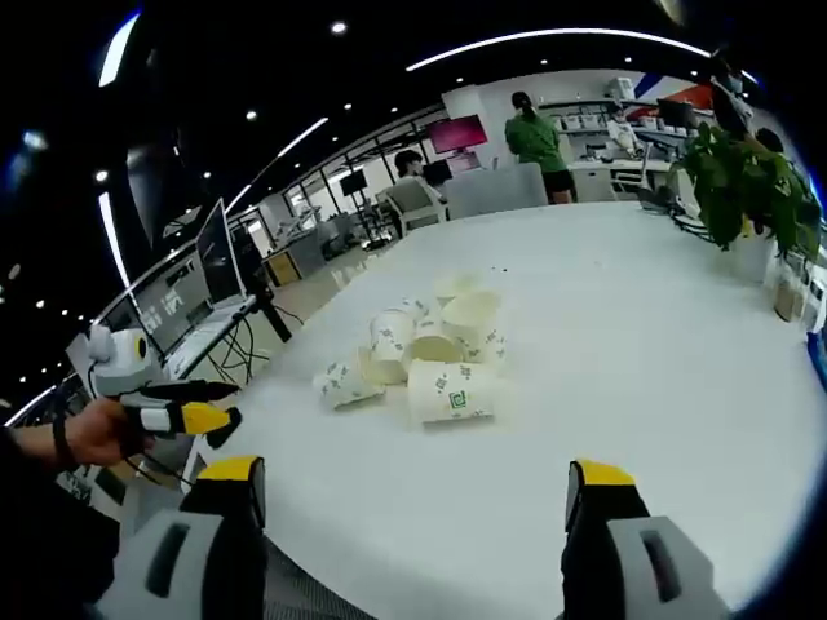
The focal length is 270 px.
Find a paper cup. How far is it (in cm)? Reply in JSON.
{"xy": [443, 390], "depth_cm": 25.8}
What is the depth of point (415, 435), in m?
0.291
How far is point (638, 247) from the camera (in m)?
0.429
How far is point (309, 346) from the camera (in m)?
0.582
